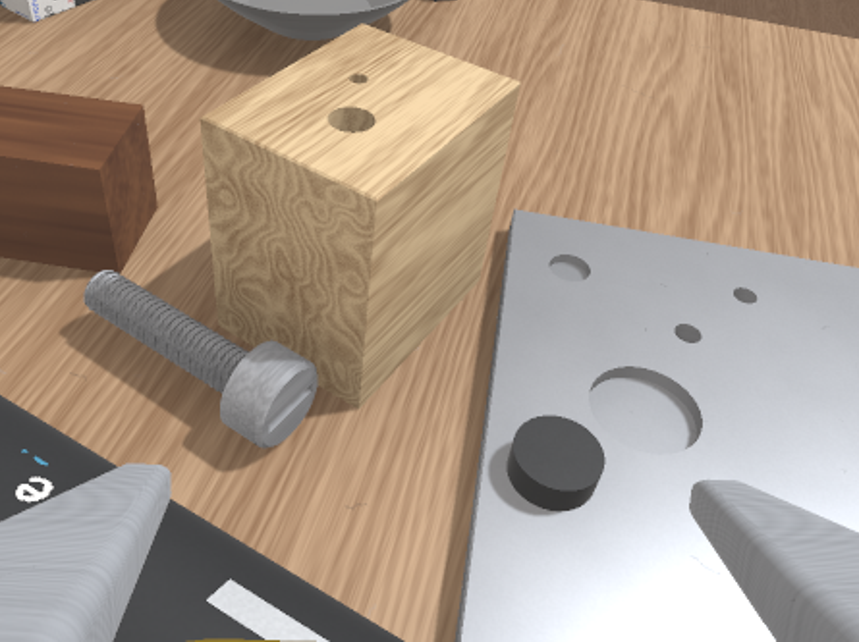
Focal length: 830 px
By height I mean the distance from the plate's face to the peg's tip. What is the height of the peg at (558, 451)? 0.8 cm
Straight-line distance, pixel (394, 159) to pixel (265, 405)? 6.0 cm
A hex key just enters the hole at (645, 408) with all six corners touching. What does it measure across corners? 2.7 cm
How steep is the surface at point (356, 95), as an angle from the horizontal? 0 degrees
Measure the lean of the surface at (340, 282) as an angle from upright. 0 degrees
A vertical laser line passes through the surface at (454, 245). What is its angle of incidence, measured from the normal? 90 degrees
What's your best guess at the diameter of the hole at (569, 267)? 1.2 cm
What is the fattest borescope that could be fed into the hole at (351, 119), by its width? 1.1 cm
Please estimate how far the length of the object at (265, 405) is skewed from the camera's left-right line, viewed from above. 32 degrees
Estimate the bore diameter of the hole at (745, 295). 0.6 cm
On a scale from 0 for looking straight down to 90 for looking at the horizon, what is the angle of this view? 45 degrees
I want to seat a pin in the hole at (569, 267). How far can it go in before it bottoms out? 0.3 cm
